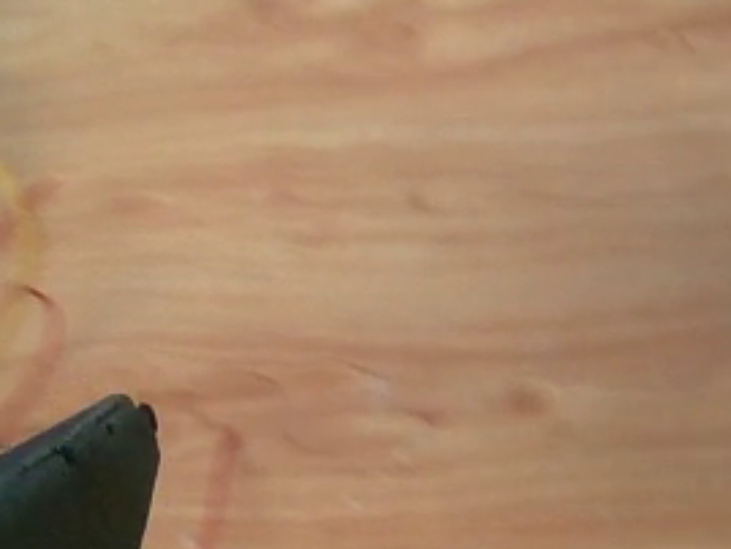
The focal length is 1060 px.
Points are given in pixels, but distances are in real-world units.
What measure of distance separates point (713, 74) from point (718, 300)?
86 mm

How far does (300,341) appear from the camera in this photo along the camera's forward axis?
1.134 ft

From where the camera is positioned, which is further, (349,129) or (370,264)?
(349,129)

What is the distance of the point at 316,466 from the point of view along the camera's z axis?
1.053ft

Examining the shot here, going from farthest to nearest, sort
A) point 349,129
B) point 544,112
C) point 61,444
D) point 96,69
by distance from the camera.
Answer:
point 96,69 → point 349,129 → point 544,112 → point 61,444

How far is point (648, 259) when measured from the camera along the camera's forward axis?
0.319 m

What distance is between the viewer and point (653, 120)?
0.344 meters

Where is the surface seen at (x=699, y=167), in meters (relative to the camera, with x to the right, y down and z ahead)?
(0.107, -0.034, 0.329)

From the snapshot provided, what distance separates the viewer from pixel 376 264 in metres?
0.351

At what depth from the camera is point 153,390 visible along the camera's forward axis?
35.5 centimetres

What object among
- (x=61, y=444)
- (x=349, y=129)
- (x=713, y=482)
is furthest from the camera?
(x=349, y=129)

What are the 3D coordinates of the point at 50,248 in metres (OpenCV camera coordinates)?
(-0.115, -0.009, 0.402)

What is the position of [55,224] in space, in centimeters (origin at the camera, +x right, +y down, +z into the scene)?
(-11.4, -1.9, 40.7)

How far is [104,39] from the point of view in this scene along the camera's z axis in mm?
452

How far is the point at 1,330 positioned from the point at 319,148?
13.0 centimetres

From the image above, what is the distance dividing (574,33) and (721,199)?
90 mm

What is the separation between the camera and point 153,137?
0.414m

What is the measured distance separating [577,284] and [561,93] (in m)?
0.076

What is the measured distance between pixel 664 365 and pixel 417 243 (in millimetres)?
93

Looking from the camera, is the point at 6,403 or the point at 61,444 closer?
the point at 61,444

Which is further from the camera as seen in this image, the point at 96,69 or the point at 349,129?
the point at 96,69

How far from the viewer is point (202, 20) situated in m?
0.439

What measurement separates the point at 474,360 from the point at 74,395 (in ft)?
0.450
